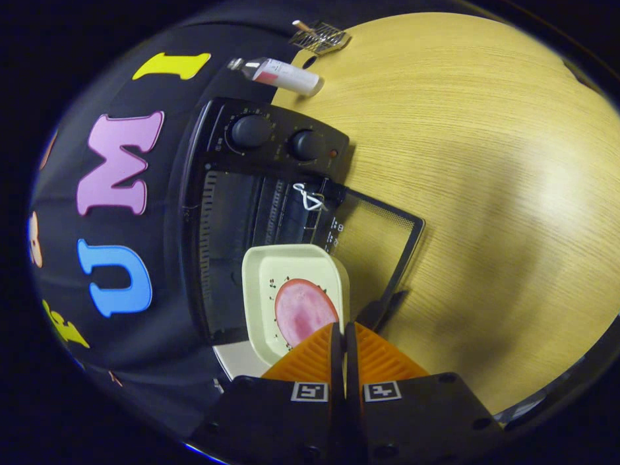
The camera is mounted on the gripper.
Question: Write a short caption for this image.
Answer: A gripper with orange fingers reaches toward a pale dish at an open toaster oven.

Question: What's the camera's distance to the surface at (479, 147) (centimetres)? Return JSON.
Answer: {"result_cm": 13.3}

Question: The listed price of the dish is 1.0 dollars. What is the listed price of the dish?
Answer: 1.0 dollars

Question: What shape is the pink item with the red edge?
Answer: The pink item with the red edge is oval.

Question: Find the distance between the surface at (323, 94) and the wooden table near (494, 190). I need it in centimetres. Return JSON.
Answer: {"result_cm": 32.3}

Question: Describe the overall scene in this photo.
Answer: A wide, fisheye-style view looks down past a gripper with orange fingers at a wooden table with a black toaster oven on it, its door open. A pale dish holding a pink item is in front of the oven. Behind it, colourful letters decorate a dark cloth, and a white bottle stands nearby.

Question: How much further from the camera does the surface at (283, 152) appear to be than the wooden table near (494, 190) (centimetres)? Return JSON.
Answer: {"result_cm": 7.7}

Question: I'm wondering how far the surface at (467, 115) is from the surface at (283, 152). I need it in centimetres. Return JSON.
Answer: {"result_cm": 19.2}

